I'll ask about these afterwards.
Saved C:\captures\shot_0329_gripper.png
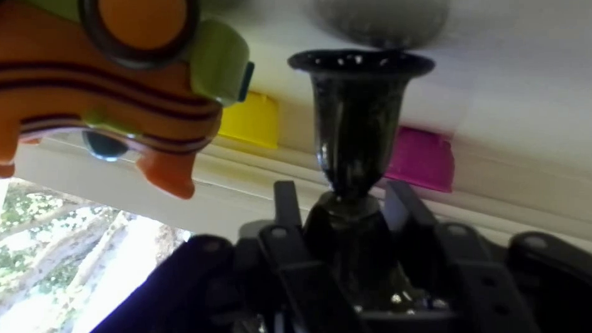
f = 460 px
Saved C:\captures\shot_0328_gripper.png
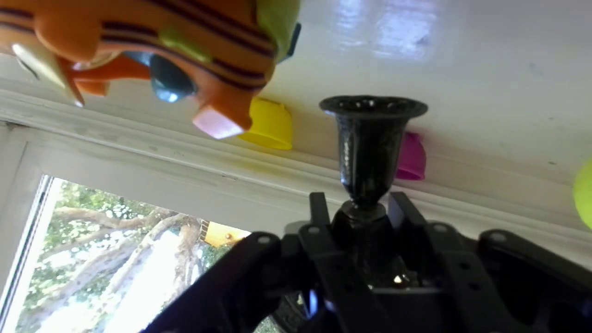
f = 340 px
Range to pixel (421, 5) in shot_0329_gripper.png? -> approx. 10.8 cm
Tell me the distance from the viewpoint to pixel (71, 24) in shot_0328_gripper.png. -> approx. 9.1 cm
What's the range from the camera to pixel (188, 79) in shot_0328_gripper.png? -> approx. 12.6 cm
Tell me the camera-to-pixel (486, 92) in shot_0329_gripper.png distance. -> approx. 17.9 cm
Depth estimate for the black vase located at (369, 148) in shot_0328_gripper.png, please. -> approx. 14.3 cm
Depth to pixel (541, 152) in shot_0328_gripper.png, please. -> approx. 26.1 cm
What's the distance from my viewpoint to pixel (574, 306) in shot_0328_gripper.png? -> approx. 9.4 cm
